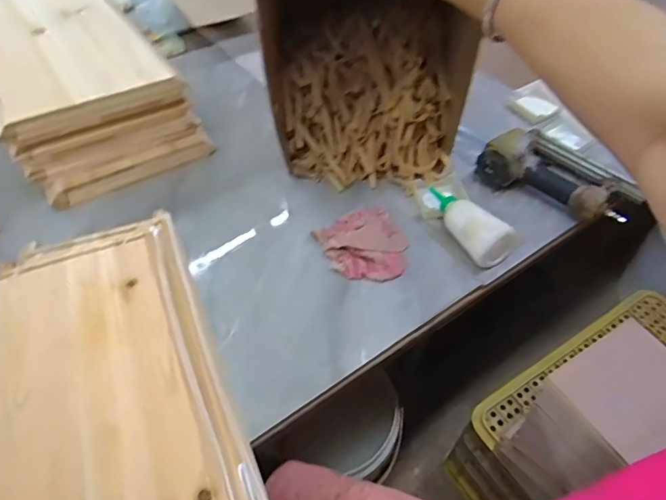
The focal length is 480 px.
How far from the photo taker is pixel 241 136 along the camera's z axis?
2.750 ft

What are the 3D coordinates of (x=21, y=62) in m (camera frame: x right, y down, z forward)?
(-0.453, -0.274, 0.747)

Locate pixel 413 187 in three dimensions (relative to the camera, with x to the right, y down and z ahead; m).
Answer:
(0.126, -0.096, 0.738)

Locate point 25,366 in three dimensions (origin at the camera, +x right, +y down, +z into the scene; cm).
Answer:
(-33.2, 12.7, 54.4)

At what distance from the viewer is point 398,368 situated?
1.208m

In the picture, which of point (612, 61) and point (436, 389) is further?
point (436, 389)

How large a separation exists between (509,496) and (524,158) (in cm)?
63.6

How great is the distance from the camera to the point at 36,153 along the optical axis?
0.702m

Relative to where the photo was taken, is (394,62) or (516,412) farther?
(516,412)

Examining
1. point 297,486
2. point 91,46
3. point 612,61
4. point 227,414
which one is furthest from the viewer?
point 91,46

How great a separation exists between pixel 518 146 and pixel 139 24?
0.843 meters

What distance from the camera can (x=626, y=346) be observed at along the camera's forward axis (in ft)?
2.165

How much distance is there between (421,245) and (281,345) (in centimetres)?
24.1

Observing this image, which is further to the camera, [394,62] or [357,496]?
[394,62]

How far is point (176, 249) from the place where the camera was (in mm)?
668

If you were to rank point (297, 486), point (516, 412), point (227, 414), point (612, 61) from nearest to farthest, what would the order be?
point (612, 61) < point (227, 414) < point (297, 486) < point (516, 412)

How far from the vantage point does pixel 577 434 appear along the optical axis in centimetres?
63.1

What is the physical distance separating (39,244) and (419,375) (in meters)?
0.874

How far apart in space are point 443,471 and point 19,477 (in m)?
0.899

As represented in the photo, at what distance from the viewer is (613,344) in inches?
26.25

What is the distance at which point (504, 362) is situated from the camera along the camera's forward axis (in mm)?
1169

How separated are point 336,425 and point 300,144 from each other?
47.9 centimetres

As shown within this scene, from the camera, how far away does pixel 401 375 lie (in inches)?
47.63
